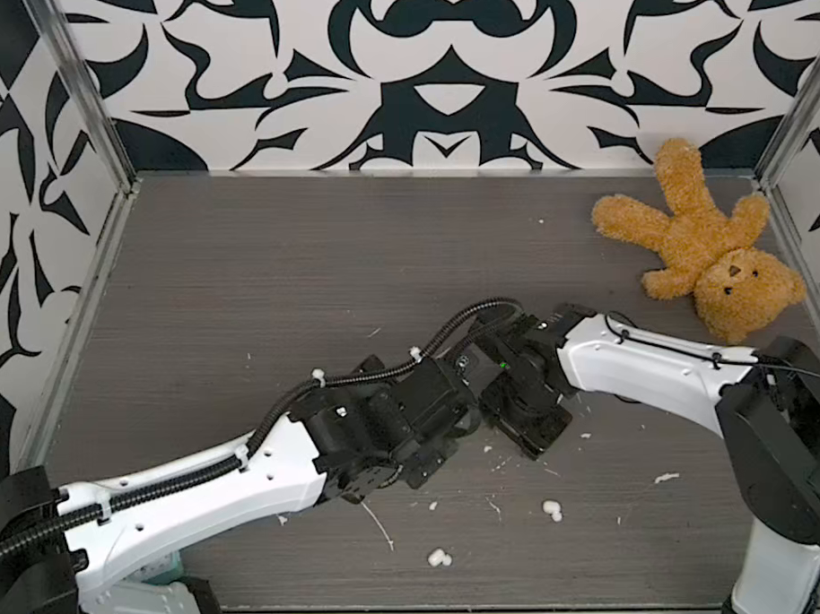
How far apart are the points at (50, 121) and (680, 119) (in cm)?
104.4
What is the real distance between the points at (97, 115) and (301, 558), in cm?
79.1
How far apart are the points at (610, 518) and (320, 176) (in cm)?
75.9
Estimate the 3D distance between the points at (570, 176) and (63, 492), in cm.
103.4
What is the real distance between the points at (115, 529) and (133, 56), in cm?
85.8
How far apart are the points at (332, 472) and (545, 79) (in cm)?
81.5
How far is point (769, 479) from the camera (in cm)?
49.8
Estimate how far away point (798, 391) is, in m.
0.538
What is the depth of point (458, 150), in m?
1.252
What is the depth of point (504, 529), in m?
0.853
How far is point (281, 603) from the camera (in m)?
0.798
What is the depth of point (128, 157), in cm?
125.0
